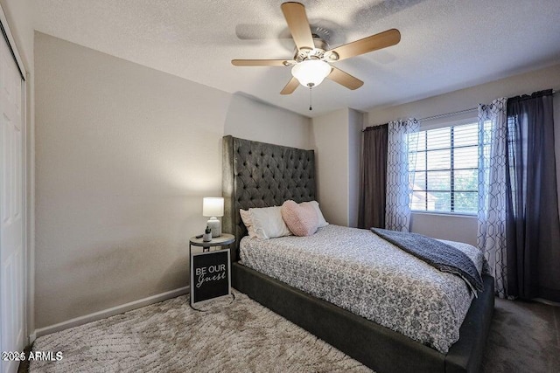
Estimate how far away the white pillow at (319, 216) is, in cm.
334.6
